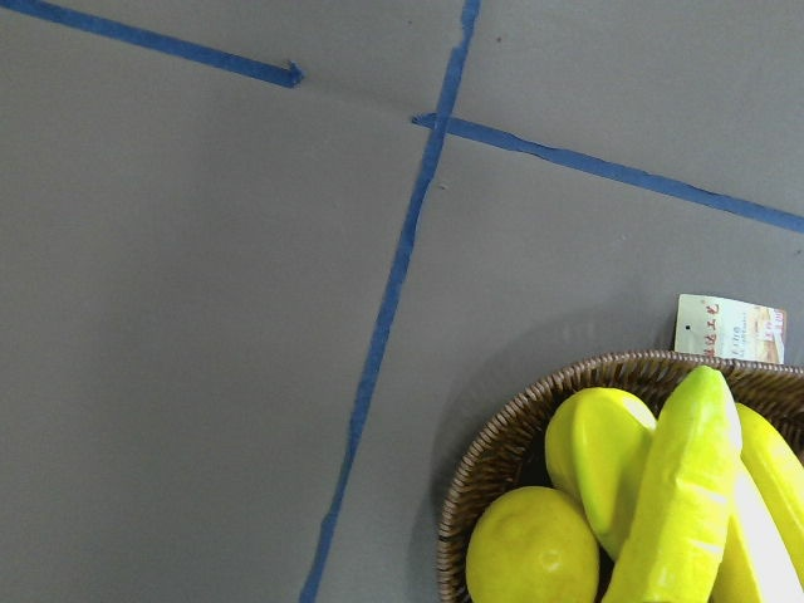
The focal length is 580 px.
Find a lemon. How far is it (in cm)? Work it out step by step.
Position in the image: (532, 553)
Edges: (469, 544), (597, 544)
Span in the image = 597 - 469 = 128 px
Real span ≈ 6.6 cm
Distance from the camera = focal length · real span / span in the image = 580 · 6.6 / 128 = 29.9 cm
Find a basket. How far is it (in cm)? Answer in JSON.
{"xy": [504, 459], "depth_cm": 34.5}
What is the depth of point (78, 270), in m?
0.34
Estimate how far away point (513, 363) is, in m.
0.36
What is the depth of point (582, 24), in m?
0.35
